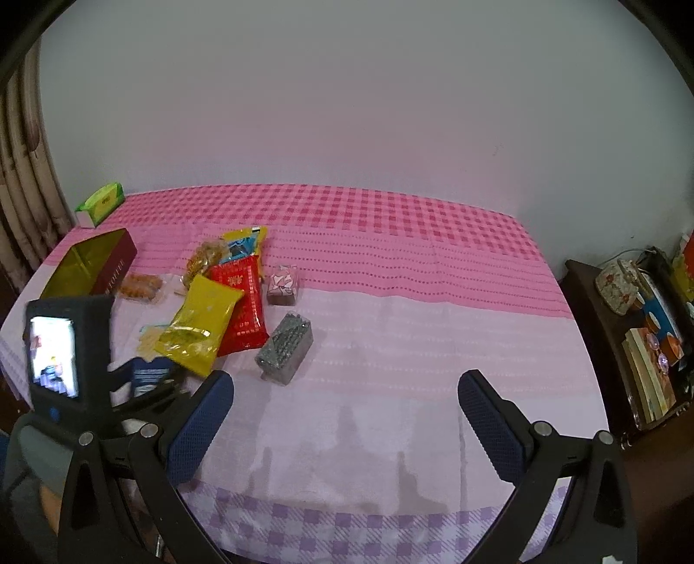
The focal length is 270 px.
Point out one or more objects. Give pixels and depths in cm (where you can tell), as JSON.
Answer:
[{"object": "dark side table", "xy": [607, 347]}, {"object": "pink checked tablecloth", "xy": [391, 226], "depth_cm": 43.3}, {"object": "green box", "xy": [101, 203]}, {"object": "small pink pack", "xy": [283, 284], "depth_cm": 30.1}]

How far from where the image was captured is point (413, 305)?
1.044ft

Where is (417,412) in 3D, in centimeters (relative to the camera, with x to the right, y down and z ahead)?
(6.6, 11.0, 22.9)

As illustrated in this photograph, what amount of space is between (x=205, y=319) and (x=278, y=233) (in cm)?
20.5

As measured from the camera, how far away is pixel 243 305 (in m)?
0.27

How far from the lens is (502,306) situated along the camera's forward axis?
324mm

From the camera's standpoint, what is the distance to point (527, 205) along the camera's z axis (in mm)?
485

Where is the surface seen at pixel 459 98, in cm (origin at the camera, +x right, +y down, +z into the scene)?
(20.5, -36.1, 36.1)

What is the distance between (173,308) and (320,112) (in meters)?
0.42

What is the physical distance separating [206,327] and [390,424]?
0.652 feet

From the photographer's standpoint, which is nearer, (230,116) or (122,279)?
(122,279)

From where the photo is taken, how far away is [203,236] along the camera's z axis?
1.298 feet

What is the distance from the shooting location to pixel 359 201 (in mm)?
484

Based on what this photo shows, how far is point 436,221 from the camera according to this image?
457 mm

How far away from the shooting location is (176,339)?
23.0 centimetres

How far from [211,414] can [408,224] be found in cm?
42.4

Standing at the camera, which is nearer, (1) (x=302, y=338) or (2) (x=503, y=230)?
(1) (x=302, y=338)

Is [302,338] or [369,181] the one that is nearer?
[302,338]
